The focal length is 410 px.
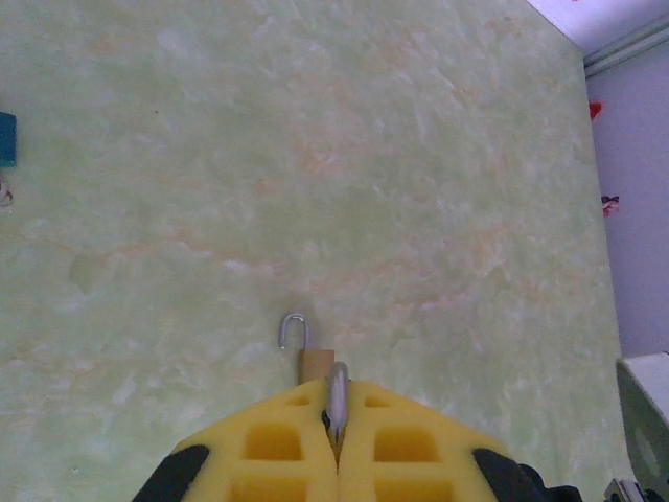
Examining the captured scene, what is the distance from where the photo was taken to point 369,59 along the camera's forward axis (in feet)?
1.216

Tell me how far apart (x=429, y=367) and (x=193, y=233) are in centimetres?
22.0

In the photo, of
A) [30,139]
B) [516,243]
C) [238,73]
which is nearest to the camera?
[30,139]

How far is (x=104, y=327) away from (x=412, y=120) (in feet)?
1.017

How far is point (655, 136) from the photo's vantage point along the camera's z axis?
623 mm

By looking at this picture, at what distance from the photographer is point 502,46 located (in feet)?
1.715

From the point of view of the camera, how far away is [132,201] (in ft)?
0.763

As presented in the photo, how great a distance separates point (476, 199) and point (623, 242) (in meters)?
0.370

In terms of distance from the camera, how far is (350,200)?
32.8 centimetres

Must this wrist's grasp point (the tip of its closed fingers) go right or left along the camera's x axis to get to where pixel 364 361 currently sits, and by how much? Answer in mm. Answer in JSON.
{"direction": "right", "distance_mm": 21}

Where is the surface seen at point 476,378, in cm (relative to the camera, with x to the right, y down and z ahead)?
(13.1, 11.8, 37.9)

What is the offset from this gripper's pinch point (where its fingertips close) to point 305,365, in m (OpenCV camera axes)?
(-0.020, 0.046, 0.175)

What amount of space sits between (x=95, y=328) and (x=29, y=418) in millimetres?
47

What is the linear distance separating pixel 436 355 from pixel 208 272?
0.685 ft

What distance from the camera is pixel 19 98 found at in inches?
8.23

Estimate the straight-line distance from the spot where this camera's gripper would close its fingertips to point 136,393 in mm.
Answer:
168

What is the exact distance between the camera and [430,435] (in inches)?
2.71

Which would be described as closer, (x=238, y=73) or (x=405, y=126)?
(x=238, y=73)

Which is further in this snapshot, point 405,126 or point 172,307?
point 405,126

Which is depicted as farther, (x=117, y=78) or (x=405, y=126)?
(x=405, y=126)

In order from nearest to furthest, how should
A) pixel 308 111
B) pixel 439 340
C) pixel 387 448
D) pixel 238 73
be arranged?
pixel 387 448
pixel 238 73
pixel 308 111
pixel 439 340

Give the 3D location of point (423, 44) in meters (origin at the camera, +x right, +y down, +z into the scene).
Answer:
(0.093, -0.214, 0.423)

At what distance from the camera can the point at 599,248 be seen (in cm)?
58.7

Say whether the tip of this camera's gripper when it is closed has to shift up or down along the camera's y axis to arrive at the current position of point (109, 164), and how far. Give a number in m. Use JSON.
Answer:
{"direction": "up", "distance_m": 0.078}

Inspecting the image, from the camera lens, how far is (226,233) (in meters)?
0.262

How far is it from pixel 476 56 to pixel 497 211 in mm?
188

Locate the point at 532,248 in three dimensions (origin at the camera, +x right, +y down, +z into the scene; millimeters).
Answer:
(232, -3, 479)
